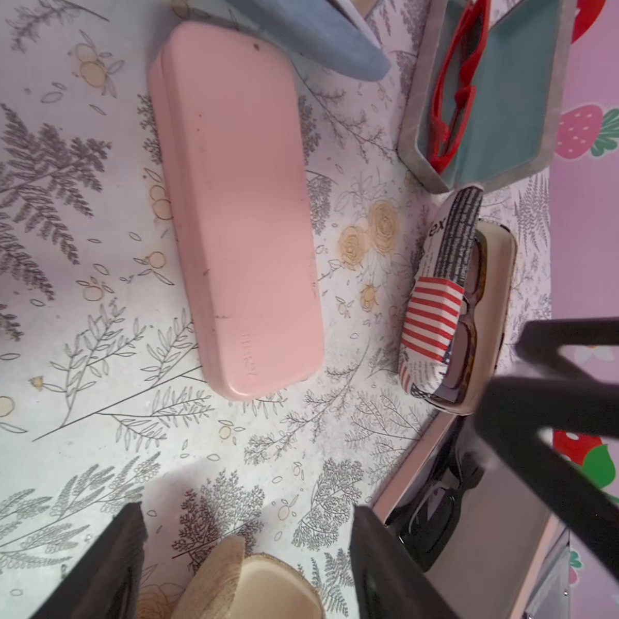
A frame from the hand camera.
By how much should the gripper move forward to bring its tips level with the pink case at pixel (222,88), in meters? 0.122 meters
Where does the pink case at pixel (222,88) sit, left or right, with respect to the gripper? left
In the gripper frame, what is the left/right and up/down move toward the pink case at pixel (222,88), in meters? 0.016 meters left, 0.105 meters up
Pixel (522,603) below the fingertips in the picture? yes
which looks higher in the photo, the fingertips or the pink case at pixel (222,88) the pink case at pixel (222,88)
